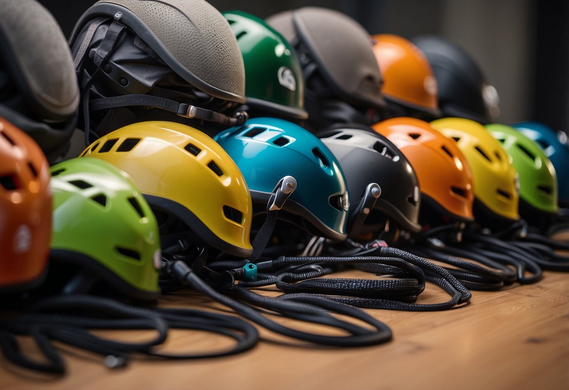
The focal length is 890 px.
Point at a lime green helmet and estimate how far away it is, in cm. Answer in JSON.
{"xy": [103, 229], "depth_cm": 106.5}
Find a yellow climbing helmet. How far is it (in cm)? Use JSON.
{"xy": [183, 181], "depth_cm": 118.4}
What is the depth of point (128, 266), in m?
1.077
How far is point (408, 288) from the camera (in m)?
1.229
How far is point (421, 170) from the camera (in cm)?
153.6
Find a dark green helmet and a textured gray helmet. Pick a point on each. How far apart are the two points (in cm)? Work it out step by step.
Dark green helmet: at (269, 67), depth ≈ 149.7 cm
Textured gray helmet: at (333, 63), depth ≈ 167.3 cm
Gap in the image plane ≈ 12.2 cm
Depth gap = 167.3 − 149.7 = 17.6 cm
Distance = √(gap in the image plane² + depth gap²) = √(12.2² + 17.6²) = 21.4 cm
